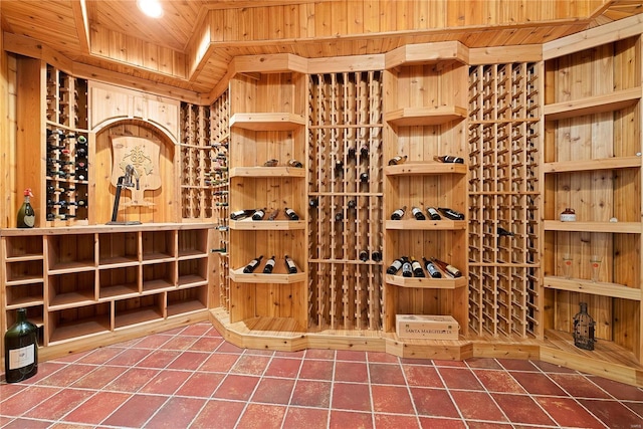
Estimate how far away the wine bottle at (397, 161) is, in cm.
254.9
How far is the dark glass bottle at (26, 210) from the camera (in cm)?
224.8
